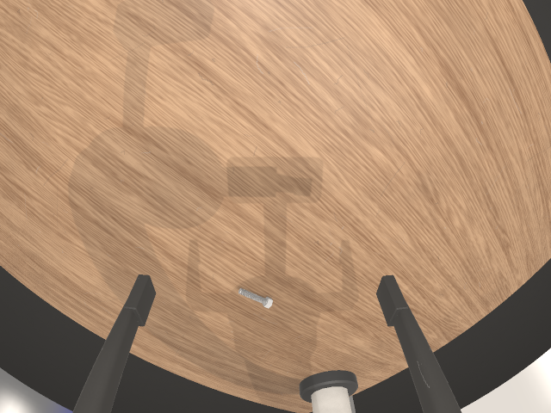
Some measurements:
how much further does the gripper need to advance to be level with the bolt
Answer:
89 mm.
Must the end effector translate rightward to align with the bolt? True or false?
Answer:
False.
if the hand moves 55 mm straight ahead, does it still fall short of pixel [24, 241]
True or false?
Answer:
True.
